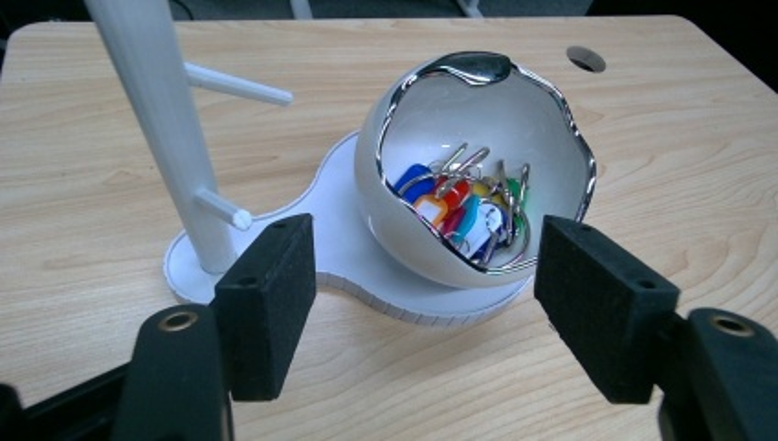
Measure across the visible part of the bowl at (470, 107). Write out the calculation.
Actual size: about 13.6 cm
Edge pixels: (392, 254), (551, 83)
Size in pixels = sqrt((551 - 392)^2 + (254 - 83)^2) = 233 px
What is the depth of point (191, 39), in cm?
35.1
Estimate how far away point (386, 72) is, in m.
0.377
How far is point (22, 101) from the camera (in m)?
0.281
